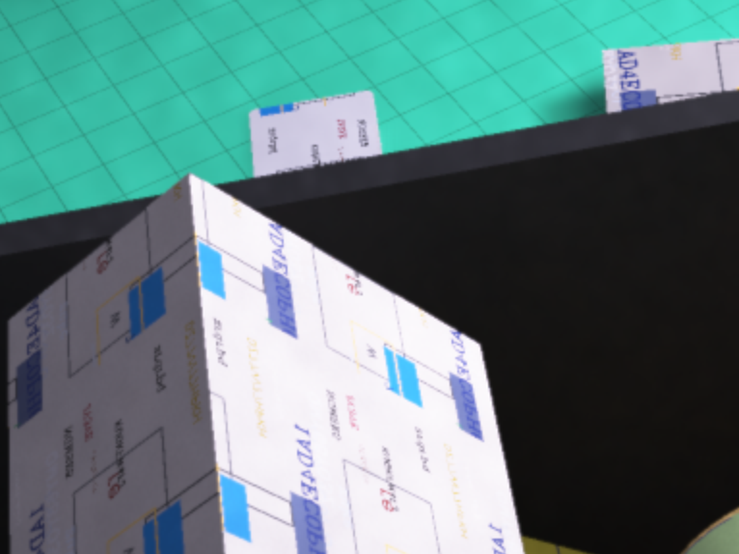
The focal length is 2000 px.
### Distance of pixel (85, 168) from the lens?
33.5 in

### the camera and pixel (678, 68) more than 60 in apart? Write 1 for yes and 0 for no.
0

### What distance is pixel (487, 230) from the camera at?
19.7 in

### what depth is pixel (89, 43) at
36.0 in

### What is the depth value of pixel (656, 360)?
21.3 in

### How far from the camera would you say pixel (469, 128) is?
32.9 in

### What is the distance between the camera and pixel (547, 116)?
32.9 in

